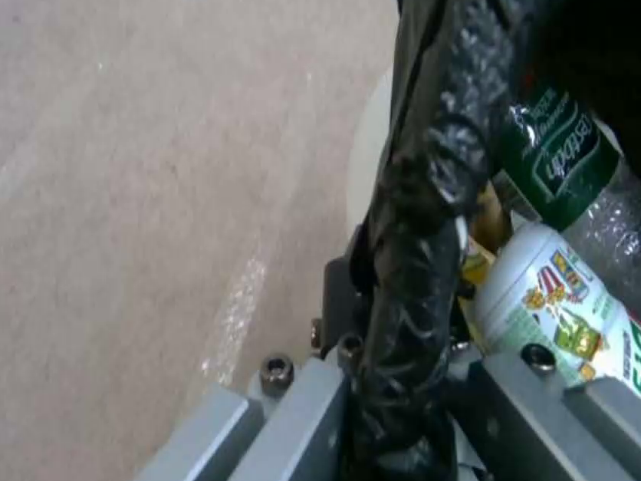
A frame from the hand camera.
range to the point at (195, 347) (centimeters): 49
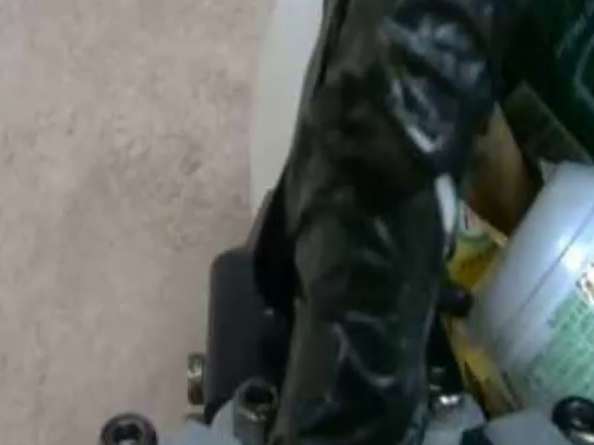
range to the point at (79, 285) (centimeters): 45
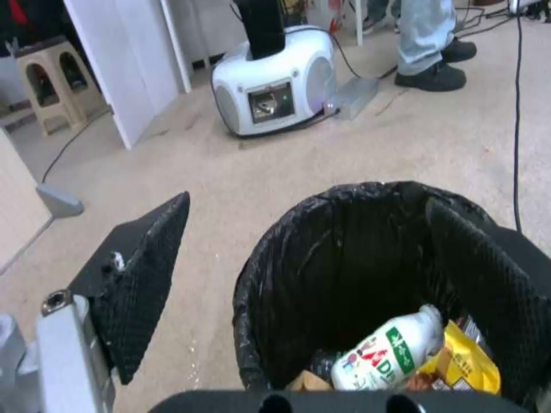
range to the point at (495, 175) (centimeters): 71
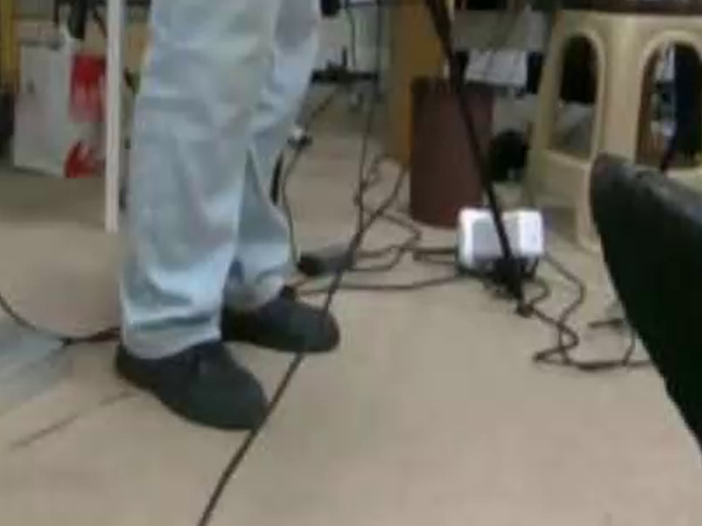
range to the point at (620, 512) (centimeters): 115
